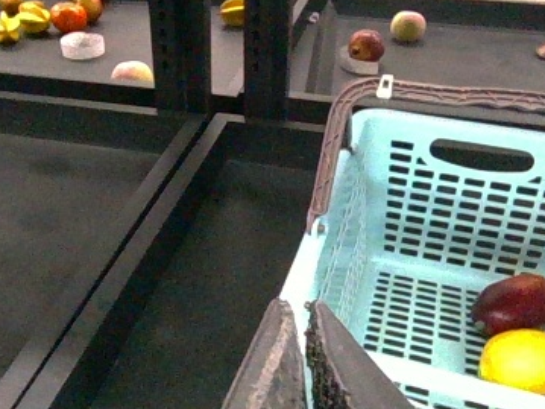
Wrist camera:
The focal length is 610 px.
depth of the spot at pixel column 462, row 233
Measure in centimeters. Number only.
71.1
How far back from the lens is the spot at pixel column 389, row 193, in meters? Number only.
0.710
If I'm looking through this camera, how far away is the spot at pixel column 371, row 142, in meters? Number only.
0.680
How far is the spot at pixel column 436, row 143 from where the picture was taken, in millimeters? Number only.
672
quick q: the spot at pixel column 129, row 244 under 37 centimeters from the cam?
no
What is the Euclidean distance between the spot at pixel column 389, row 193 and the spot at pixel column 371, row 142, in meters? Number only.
0.069
